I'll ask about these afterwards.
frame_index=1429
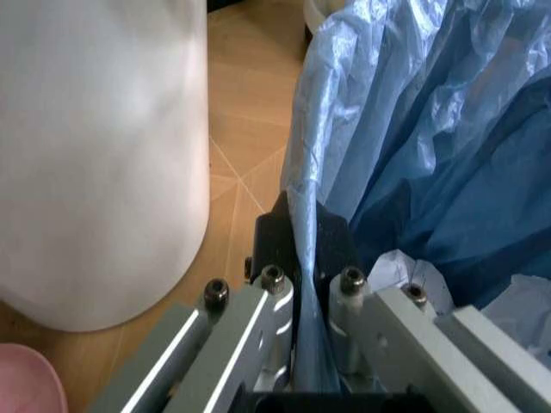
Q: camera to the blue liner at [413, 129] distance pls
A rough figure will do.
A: 20 centimetres
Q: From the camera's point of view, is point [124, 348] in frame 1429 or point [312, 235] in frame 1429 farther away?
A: point [124, 348] in frame 1429
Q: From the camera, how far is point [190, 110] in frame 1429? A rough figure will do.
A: 30 centimetres
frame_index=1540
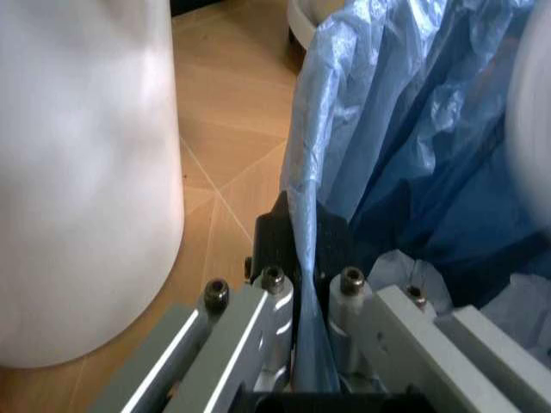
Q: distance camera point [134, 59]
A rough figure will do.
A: 22 centimetres
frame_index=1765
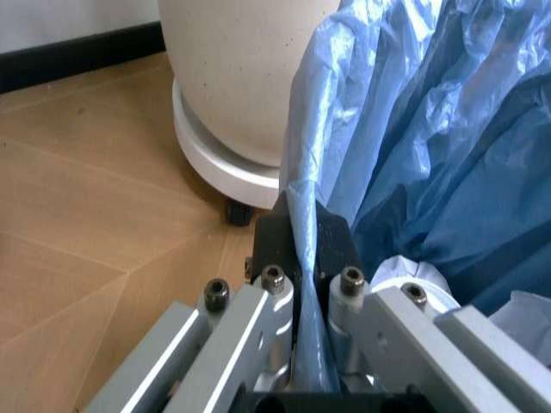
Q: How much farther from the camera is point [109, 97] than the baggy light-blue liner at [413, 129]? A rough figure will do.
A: 45 centimetres
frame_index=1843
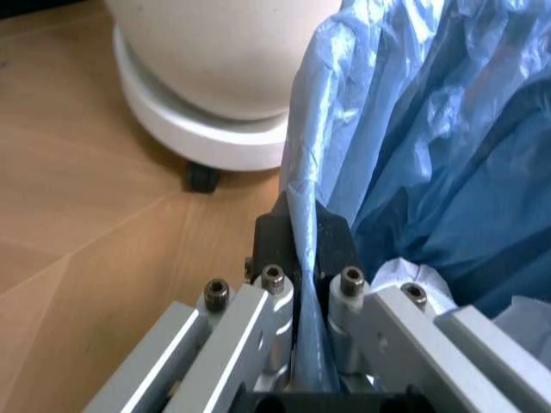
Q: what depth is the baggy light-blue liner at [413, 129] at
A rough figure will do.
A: 19 centimetres
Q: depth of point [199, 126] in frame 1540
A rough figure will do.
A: 60 centimetres
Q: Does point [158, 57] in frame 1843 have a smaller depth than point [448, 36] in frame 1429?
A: nope
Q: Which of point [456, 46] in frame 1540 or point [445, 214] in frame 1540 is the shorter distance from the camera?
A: point [456, 46] in frame 1540
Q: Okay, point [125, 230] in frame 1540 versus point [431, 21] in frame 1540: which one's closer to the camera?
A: point [431, 21] in frame 1540
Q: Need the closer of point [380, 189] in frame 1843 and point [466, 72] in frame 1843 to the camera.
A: point [466, 72] in frame 1843
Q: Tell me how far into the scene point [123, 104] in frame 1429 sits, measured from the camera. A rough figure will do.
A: 22 centimetres
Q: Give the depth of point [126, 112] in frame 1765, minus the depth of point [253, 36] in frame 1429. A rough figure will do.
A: -18 centimetres
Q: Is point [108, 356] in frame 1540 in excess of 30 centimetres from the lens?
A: yep
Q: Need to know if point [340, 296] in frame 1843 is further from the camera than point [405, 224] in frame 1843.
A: nope
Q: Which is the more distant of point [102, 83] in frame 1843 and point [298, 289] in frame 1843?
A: point [102, 83] in frame 1843
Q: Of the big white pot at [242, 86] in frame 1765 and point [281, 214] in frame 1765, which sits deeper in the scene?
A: the big white pot at [242, 86] in frame 1765
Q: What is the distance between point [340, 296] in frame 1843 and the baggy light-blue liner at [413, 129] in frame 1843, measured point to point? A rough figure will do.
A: 14 centimetres
